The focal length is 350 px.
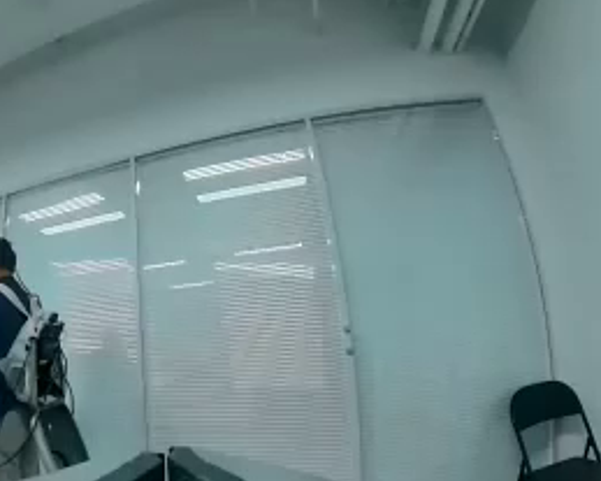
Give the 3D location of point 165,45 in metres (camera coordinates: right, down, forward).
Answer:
(-0.872, -1.439, 2.249)

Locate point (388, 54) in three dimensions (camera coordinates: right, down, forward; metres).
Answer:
(0.608, -1.164, 2.226)

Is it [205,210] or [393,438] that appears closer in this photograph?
[393,438]

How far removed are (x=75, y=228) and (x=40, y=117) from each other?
1067 mm

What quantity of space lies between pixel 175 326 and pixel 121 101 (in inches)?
63.02

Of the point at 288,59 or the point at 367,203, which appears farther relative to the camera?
the point at 288,59

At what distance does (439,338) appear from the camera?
70.21 inches

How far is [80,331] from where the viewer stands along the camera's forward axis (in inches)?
67.20

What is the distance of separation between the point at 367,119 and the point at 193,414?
6.281 ft

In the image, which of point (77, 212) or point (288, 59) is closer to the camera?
point (77, 212)

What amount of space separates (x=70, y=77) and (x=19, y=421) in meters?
2.478

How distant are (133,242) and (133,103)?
100.9 cm

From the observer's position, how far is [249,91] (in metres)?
2.143

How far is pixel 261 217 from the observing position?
193.3 cm

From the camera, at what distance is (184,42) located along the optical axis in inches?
88.68

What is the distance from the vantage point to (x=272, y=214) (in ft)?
6.350

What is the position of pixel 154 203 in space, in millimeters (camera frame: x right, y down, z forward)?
(-847, -236, 1943)

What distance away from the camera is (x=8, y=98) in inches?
85.53

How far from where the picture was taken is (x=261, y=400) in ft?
5.460

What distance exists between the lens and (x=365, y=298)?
1.829 meters

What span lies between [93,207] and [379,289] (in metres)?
1.743
